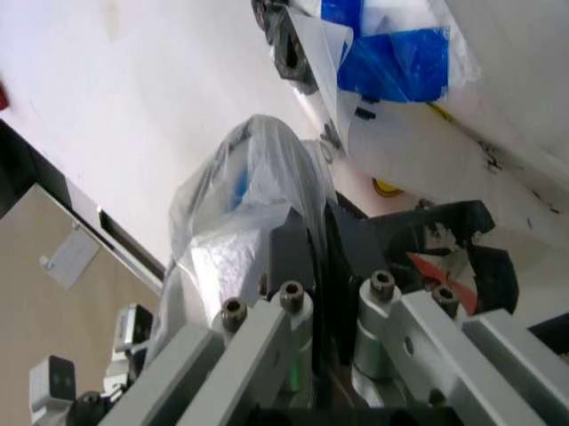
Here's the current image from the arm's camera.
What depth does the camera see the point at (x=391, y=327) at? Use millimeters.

83

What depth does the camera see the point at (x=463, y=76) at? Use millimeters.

242

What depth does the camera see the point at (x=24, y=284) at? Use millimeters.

1760

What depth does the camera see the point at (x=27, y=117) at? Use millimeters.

898

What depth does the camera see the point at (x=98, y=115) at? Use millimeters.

715

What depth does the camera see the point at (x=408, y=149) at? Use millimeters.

295

